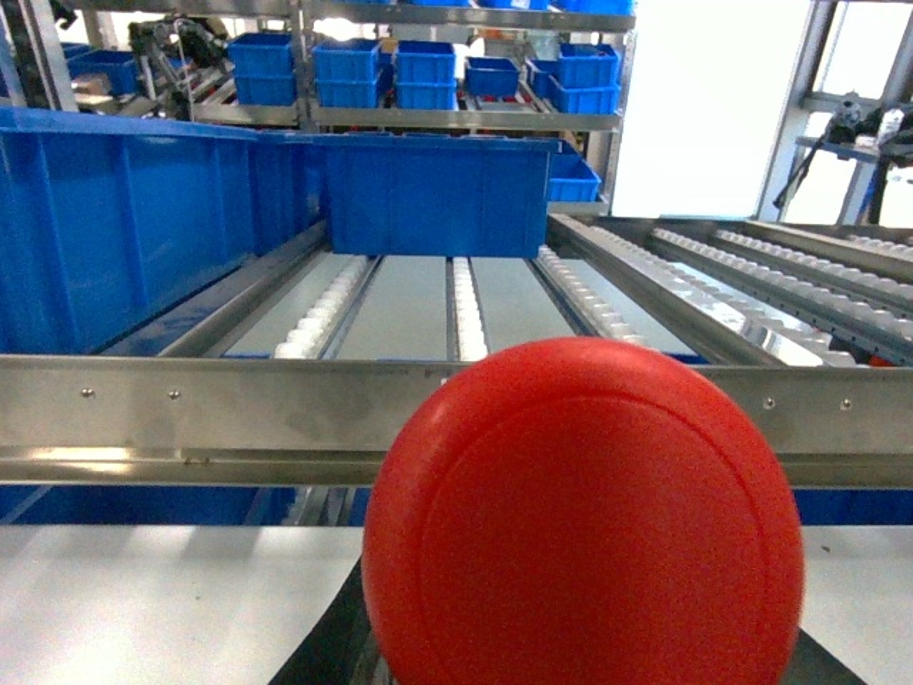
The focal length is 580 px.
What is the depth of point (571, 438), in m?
0.064
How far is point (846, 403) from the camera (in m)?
0.420
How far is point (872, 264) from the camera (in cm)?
99.2
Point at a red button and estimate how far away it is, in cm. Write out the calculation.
Position in the image: (585, 521)
Endpoints: (367, 510), (796, 510)
Span in the image = 796 − 367 = 429 px
True span ≈ 5.1 cm
Depth = focal length × true span ÷ span in the image = 580 × 5.1 ÷ 429 = 6.9 cm
